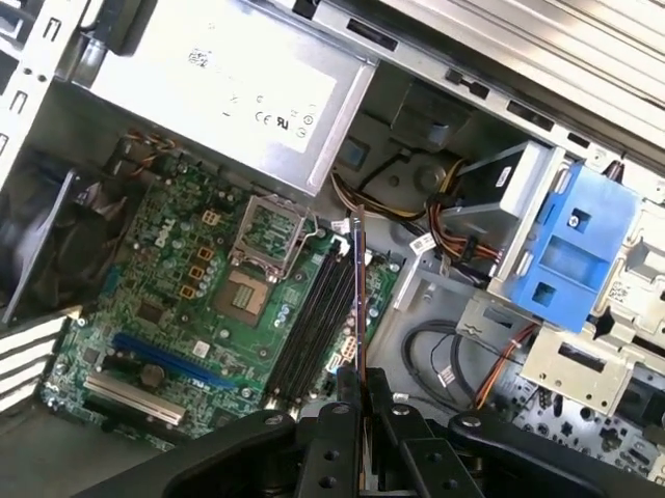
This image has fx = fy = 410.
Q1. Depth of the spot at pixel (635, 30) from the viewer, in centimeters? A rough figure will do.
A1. Roughly 20 centimeters.

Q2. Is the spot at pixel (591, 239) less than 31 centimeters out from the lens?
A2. yes

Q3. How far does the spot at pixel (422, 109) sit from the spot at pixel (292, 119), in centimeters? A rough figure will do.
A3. Best guess: 7 centimeters.

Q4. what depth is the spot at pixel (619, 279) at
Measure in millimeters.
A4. That's 228 millimeters.

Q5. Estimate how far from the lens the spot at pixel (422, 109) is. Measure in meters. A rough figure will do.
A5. Roughly 0.22 meters from the viewpoint.

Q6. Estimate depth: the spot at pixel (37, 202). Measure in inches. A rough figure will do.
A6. I'd estimate 8 inches.

